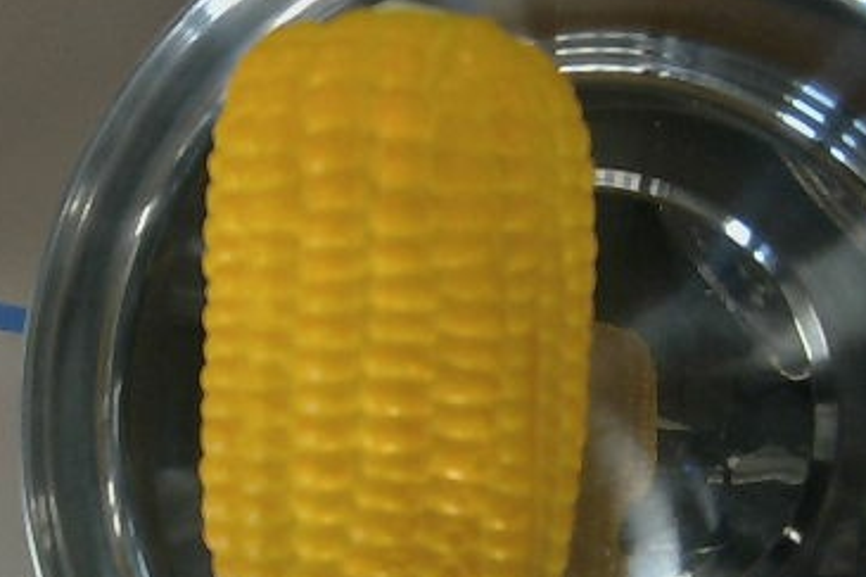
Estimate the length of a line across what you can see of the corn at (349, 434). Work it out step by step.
Real size ≈ 4.6 cm
Endpoints: (201, 432), (581, 438)
Size in pixels = √((581 − 201)² + (438 − 432)²) = 380 px
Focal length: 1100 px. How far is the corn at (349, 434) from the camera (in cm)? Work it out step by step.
Distance = focal length × real size / size in pixels = 1100 × 4.6 / 380 = 13.3 cm
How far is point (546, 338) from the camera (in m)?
0.130
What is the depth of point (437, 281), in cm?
12.6
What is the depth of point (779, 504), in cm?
30.1
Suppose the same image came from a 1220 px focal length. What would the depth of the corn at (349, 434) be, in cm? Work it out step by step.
Distance = focal length × real size / size in pixels = 1220 × 4.6 / 380 = 14.8 cm
